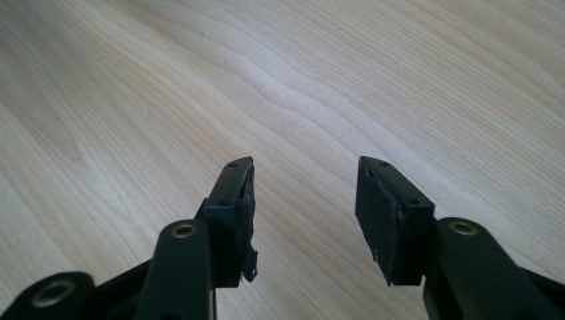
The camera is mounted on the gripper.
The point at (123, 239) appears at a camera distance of 0.161 metres.
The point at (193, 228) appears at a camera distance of 0.069 metres.
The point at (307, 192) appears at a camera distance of 0.163 metres.
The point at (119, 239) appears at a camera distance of 0.160 metres.
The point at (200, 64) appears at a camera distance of 0.192 metres.
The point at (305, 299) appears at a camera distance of 0.147 metres.
